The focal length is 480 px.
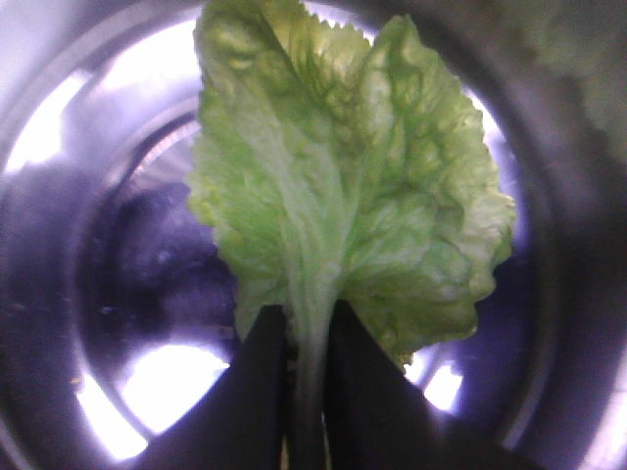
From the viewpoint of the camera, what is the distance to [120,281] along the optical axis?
0.499ft

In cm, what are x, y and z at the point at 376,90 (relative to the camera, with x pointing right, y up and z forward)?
(1.7, 2.8, 10.8)

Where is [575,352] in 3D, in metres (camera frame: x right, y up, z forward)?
(0.080, -0.040, 0.141)

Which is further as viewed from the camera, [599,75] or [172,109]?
[172,109]

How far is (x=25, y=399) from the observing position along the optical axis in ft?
0.45

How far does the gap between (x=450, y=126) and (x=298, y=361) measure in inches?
2.45

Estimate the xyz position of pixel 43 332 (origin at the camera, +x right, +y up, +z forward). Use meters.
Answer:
(-0.075, -0.035, 0.143)

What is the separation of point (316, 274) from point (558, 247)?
3.38 inches

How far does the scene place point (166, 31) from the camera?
146mm

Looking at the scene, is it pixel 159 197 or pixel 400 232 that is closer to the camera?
pixel 400 232

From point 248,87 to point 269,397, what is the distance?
0.208 ft

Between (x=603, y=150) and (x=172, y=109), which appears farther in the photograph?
(x=172, y=109)

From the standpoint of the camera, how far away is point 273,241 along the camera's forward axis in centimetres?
11.0

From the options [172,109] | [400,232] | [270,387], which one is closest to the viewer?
[270,387]

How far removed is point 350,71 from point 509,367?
0.10 m

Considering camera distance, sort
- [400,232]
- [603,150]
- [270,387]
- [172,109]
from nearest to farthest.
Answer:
[270,387] → [400,232] → [603,150] → [172,109]

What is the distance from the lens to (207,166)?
0.11 metres

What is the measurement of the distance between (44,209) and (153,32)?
6.7 centimetres

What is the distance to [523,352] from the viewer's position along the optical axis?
148 mm

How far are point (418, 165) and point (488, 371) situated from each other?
0.249ft

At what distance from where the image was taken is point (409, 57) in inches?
4.21

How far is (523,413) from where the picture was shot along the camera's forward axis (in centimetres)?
15.0

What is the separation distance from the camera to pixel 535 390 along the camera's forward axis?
0.15 meters
